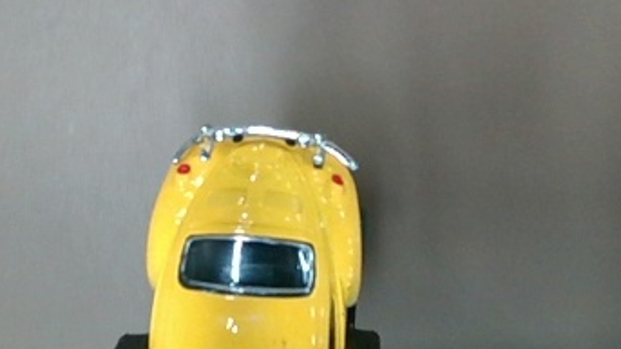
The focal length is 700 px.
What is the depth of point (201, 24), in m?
0.28
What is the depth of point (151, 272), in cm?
15.4
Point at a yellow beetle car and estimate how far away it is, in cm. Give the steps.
Position in the image: (254, 237)
Edges: (152, 327), (345, 333)
Size in pixels = √((345 − 152)² + (333 − 327)²) = 193 px
Physical size ≈ 3.9 cm
Depth = focal length × physical size ÷ size in pixels = 700 × 3.9 ÷ 193 = 14.1 cm
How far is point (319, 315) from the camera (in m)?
0.14
